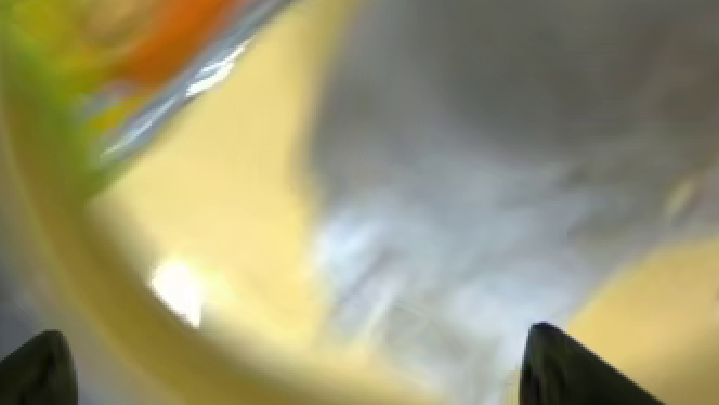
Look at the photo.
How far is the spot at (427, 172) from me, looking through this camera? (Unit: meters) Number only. 0.152
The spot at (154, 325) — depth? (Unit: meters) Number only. 0.158
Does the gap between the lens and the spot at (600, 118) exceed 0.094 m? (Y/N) Y
